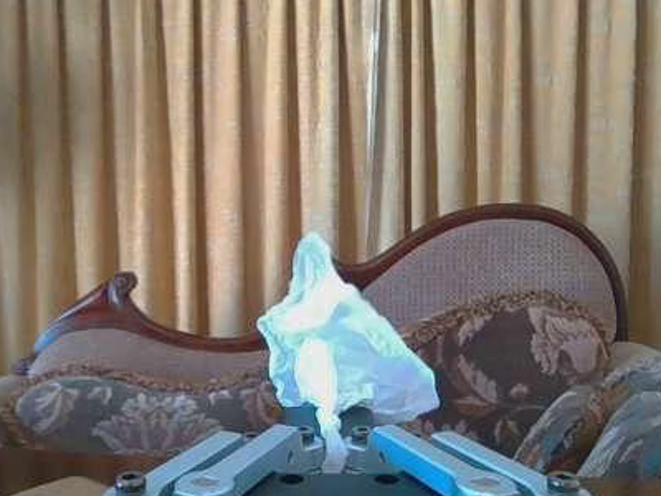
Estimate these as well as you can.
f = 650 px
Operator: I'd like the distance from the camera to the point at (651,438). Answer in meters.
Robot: Roughly 0.915 m.
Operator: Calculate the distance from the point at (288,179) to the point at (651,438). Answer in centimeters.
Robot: Roughly 162.1 cm.
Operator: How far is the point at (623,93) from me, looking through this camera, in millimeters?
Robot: Roughly 2246 mm.
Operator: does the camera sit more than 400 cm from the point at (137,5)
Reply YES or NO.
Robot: NO.
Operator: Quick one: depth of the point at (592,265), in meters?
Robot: Roughly 1.704 m.
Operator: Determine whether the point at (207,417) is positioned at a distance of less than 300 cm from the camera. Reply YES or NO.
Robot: YES.
